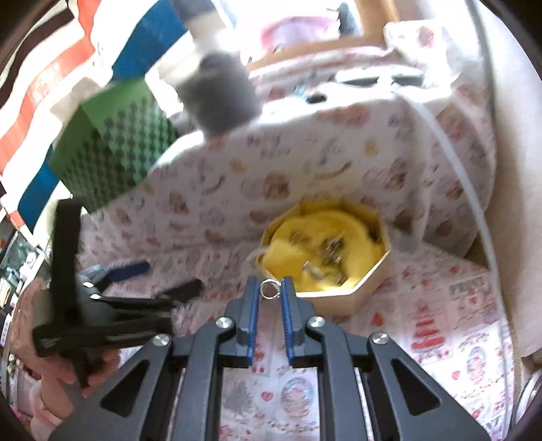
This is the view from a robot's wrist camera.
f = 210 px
Question: What is the distance between the octagonal cardboard box seen at (339, 302) and the grey cylinder seen at (220, 98), measured point to point, in cm? Reply in plain English.
Answer: Just about 21.0 centimetres.

Question: Measure how far the green patterned box seen at (115, 142) and the spot at (351, 128) are from each other. I need it in cm. Reply in plain English.
Answer: 24.8 centimetres or so.

Question: Say the depth of the octagonal cardboard box seen at (339, 302). I need it in cm. Reply in plain English.
Answer: Looks like 14.6 centimetres.

Question: depth of the grey cylinder seen at (220, 98)
I need it in cm. Reply in plain English.
Answer: 16.9 centimetres from the camera.

Question: From where this photo was taken, how far away is the green patterned box seen at (115, 142), in cm? Reply in plain English.
Answer: Somewhere near 17.4 centimetres.

Question: How far would I have to move to get from the spot at (269, 177) to the spot at (120, 250) in a straight line, in cm? Reply in plain English.
Answer: Roughly 38.2 centimetres in a straight line.

Question: So which is further, the spot at (314, 375) or the spot at (269, 177)? Reply in plain English.
Answer: The spot at (269, 177) sits farther back.

Question: What's the camera depth reading for the spot at (351, 128), in cm? Reply in plain English.
Answer: The spot at (351, 128) sits about 15.2 centimetres away.

